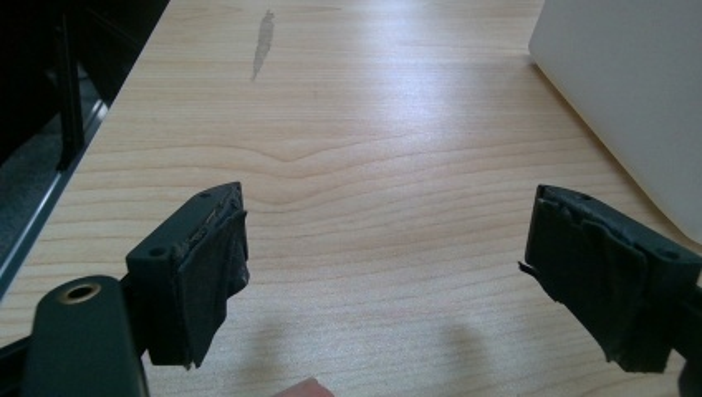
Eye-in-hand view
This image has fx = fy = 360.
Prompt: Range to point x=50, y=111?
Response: It's 107.6 centimeters away.

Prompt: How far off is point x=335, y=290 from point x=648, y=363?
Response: It's about 8.4 centimeters.

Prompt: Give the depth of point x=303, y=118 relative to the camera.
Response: Roughly 18.5 centimeters from the viewpoint.

